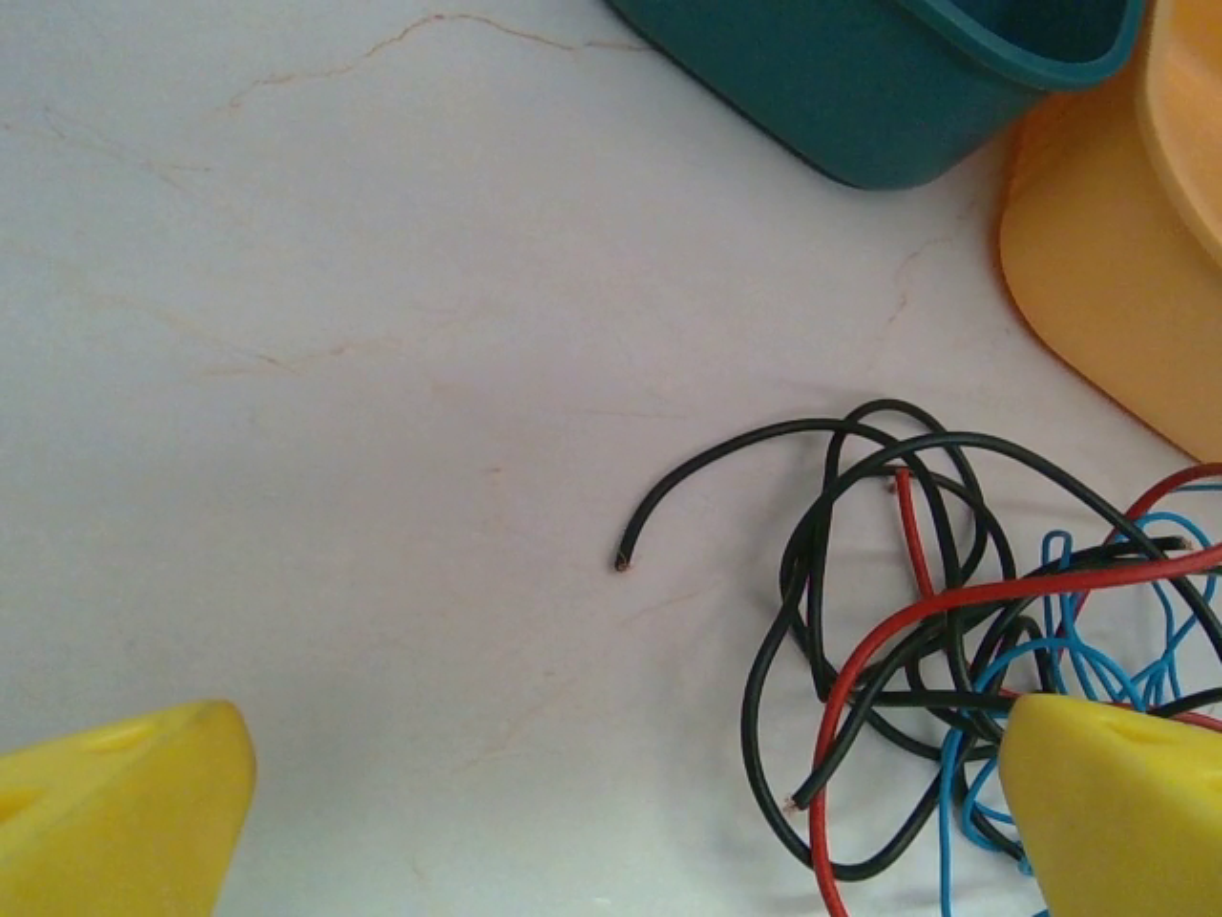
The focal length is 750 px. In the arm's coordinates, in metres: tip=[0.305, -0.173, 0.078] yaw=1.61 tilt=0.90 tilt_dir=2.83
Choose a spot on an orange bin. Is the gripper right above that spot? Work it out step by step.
Orange bin: at (1114, 199)
Going straight down, the gripper lands at: (497, 746)
Error right in the image: about 0.154 m
Error up in the image: about 0.139 m
Image right, in the arm's axes = (cos(yaw), sin(yaw)) = (cos(1.61), sin(1.61)) = (-0.039, 0.999)
Image up, in the arm's axes = (-sin(yaw), cos(yaw)) = (-0.999, -0.039)
Move = error right * image right + error up * image up = 0.154 * (-0.039, 0.999) + 0.139 * (-0.999, -0.039) = (-0.145, 0.148) m
Target = tip + move = (0.305, -0.173) + (-0.145, 0.148) = (0.160, -0.025) m
Distance to move = sqrt((-0.145)^2 + 0.148^2) = 0.207 m
Lined up (within 0.02 m)? 0.207 >= 0.02, so no
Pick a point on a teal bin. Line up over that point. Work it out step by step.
Teal bin: at (881, 90)
Going straight down, the gripper lands at: (497, 746)
Error right in the image: about 0.084 m
Error up in the image: about 0.160 m
Image right, in the arm's axes = (cos(yaw), sin(yaw)) = (cos(1.61), sin(1.61)) = (-0.039, 0.999)
Image up, in the arm's axes = (-sin(yaw), cos(yaw)) = (-0.999, -0.039)
Move = error right * image right + error up * image up = 0.084 * (-0.039, 0.999) + 0.160 * (-0.999, -0.039) = (-0.163, 0.078) m
Target = tip + move = (0.305, -0.173) + (-0.163, 0.078) = (0.142, -0.095) m
Distance to move = sqrt((-0.163)^2 + 0.078^2) = 0.181 m
Lined up before the move (within 0.02 m)? 0.181 >= 0.02, so no
